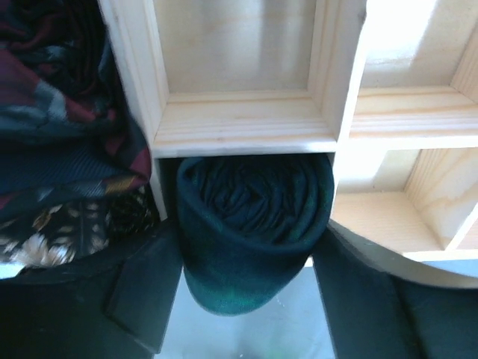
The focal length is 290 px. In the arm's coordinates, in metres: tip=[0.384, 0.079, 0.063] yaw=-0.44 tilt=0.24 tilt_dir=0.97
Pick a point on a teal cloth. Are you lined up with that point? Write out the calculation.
Teal cloth: at (255, 212)
Spot straight below the gripper: (244, 217)
Error right in the picture ≈ 0.003 m
Error up in the picture ≈ 0.026 m
Picture right, in the arm's axes = (cos(yaw), sin(yaw)) = (cos(-0.44), sin(-0.44)) = (0.905, -0.426)
Picture up, in the arm's axes = (-sin(yaw), cos(yaw)) = (0.426, 0.905)
Move = error right × picture right + error up × picture up = 0.003 × (0.905, -0.426) + 0.026 × (0.426, 0.905) = (0.014, 0.022) m
New position = tip + move = (0.384, 0.079) + (0.014, 0.022) = (0.398, 0.101) m
Length of the move = √(0.014² + 0.022²) = 0.026 m
Lined up (within 0.02 m)? 0.026 ≥ 0.02, so no
